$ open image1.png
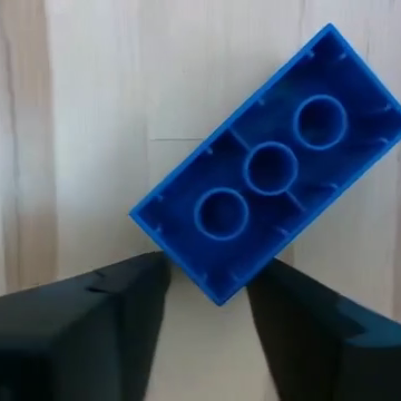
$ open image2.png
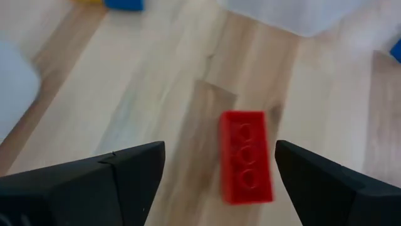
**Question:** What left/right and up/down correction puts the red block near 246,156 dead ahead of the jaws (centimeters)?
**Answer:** right: 2.2 centimetres, down: 2.4 centimetres

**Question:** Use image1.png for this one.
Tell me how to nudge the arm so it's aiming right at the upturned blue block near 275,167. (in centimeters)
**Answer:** right: 1.3 centimetres, up: 3.6 centimetres

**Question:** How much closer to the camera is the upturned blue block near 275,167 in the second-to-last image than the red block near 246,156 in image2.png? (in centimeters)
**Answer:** 7.1 centimetres

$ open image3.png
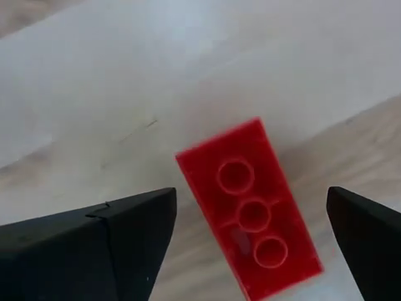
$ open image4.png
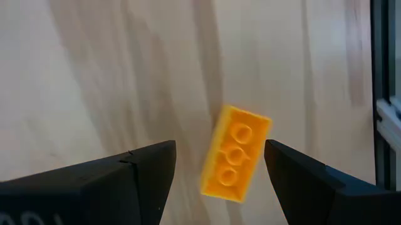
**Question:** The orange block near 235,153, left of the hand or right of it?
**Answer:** right

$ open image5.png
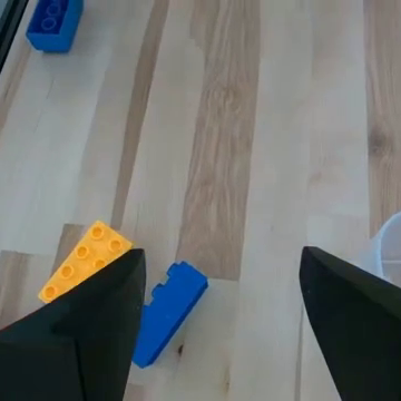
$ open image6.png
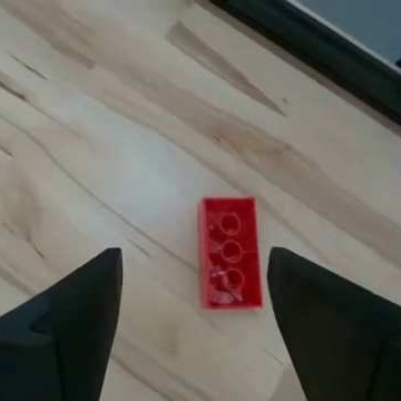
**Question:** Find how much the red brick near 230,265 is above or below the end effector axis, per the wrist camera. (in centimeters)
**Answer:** down: 5.3 centimetres

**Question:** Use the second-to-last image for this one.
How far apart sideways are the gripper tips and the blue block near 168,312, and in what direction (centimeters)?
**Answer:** left: 2.3 centimetres

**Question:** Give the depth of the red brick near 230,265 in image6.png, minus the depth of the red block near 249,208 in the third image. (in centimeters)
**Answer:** 11.1 centimetres

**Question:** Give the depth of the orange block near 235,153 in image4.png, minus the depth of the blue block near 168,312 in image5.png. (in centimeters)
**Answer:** -7.7 centimetres

